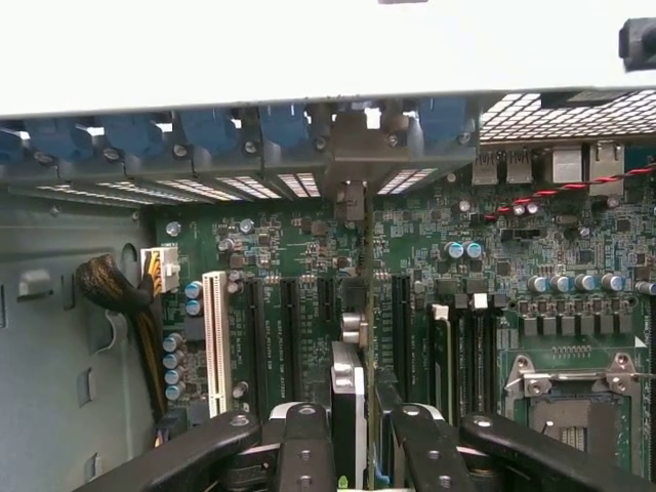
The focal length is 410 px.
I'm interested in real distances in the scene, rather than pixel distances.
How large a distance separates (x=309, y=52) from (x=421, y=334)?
0.182 m

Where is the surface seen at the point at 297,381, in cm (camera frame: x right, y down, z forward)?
(-1.6, 7.3, 22.4)

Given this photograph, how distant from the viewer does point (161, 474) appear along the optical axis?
0.080m

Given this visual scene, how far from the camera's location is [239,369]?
228mm

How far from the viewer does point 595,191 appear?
0.192 meters

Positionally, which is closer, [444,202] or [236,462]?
[236,462]

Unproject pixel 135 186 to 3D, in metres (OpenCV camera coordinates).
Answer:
(-0.066, -0.022, 0.138)

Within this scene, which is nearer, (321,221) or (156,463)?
(156,463)

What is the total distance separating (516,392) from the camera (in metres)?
0.224

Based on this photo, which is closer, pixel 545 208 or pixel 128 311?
pixel 128 311

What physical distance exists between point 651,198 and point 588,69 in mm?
196

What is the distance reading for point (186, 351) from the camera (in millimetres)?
229

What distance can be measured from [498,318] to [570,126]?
0.107m

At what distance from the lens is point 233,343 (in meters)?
0.228

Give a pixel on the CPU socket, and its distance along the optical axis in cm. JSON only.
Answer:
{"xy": [574, 400], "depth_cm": 22.3}

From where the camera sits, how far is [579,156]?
192mm

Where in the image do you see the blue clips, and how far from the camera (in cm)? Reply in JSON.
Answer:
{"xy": [211, 134], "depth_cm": 10.5}

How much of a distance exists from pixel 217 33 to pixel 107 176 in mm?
65

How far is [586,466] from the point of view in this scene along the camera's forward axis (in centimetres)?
8.4

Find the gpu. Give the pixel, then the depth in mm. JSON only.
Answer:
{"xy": [349, 395], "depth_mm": 131}
